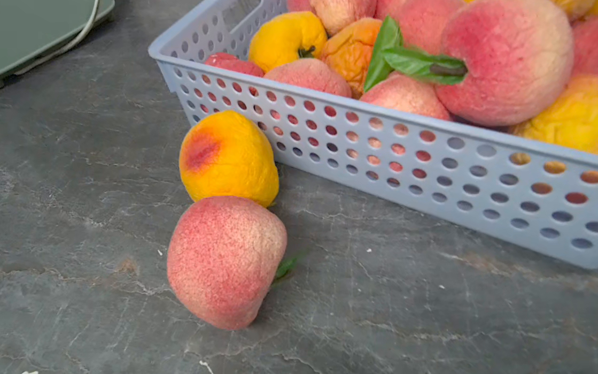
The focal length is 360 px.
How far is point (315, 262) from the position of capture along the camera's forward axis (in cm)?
24.3

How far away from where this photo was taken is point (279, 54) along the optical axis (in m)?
0.32

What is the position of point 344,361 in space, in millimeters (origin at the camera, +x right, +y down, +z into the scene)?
(25, 92, 203)

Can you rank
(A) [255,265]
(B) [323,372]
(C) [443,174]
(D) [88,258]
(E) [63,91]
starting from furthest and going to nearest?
(E) [63,91] → (D) [88,258] → (C) [443,174] → (B) [323,372] → (A) [255,265]

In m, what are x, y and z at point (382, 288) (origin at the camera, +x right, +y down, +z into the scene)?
(0.050, 0.059, 0.229)

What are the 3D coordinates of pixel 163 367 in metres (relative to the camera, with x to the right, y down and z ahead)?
(-0.082, 0.102, 0.206)

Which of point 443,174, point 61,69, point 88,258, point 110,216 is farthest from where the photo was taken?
point 61,69

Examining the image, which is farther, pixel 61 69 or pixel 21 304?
pixel 61 69

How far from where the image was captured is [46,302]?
239mm

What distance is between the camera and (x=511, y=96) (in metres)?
0.20

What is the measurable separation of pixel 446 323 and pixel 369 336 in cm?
4.4

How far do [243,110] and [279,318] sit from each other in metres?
0.14

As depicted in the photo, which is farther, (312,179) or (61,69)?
(61,69)

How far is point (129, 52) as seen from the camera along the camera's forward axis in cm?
45.8

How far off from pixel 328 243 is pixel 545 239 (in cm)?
12.6

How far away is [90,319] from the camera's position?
0.23m

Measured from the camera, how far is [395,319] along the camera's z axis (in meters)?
0.22

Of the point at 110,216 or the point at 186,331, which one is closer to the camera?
the point at 186,331

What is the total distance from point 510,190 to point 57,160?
0.38 m

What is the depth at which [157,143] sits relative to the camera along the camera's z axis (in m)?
0.34

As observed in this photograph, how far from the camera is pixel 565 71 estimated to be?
0.668 ft

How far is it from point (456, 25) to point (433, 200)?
3.87 inches

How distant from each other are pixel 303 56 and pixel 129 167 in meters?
0.18
